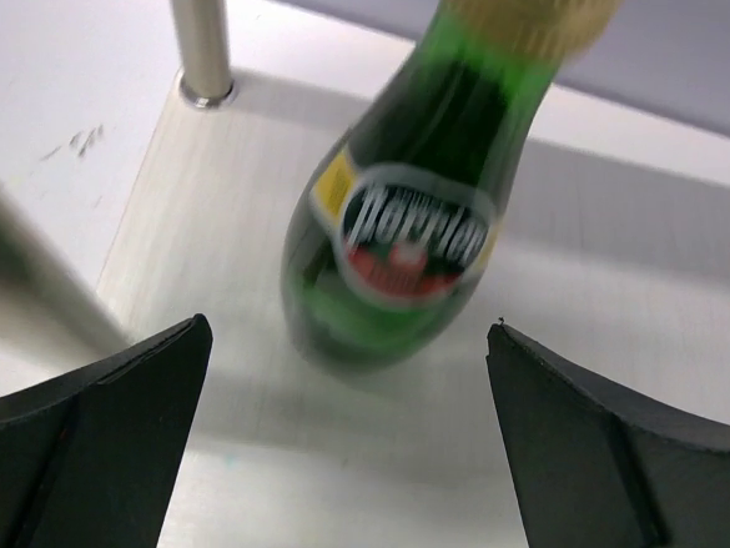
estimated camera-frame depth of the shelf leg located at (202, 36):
228 mm
